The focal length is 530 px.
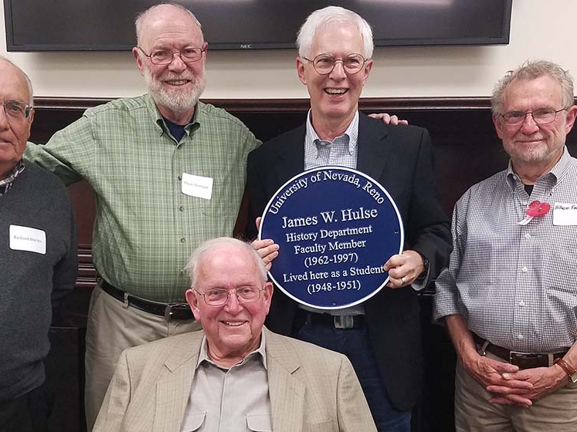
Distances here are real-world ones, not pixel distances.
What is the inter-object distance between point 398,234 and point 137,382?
0.87 m

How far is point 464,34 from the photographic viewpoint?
2.14 m

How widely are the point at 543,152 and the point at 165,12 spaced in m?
1.25

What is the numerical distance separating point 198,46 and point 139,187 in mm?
507

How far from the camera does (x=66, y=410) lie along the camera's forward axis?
231 centimetres

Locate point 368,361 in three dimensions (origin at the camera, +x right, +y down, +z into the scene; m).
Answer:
(0.24, 0.45, 1.64)

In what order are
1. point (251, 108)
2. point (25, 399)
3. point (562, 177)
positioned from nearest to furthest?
point (25, 399), point (562, 177), point (251, 108)

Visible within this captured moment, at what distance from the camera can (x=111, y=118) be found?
1755mm

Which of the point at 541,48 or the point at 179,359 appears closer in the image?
the point at 179,359

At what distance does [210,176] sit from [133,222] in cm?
30

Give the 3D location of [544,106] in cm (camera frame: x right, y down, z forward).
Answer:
(77, -33, 166)

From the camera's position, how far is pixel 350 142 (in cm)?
166

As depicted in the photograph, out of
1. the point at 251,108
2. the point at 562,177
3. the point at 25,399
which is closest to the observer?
the point at 25,399

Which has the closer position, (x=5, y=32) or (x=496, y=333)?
(x=496, y=333)

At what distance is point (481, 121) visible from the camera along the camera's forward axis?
2.13 meters

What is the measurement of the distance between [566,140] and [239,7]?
1435 millimetres

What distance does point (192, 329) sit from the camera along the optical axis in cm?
175

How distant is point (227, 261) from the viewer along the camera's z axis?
4.72 ft

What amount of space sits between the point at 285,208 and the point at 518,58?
50.4 inches

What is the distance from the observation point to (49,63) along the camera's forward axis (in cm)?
223

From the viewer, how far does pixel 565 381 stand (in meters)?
1.69

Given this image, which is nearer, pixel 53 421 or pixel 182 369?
pixel 182 369

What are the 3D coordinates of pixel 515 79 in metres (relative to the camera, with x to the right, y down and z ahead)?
(0.70, -0.43, 1.72)
